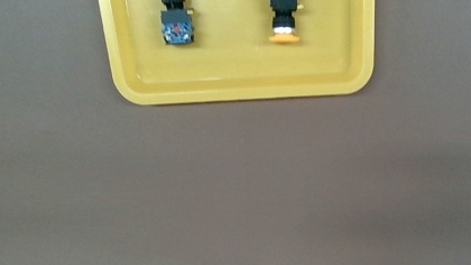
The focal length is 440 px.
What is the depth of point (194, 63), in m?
0.575
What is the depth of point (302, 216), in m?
0.658
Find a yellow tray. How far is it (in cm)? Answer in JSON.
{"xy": [237, 83], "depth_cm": 57.7}
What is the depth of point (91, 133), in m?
0.602
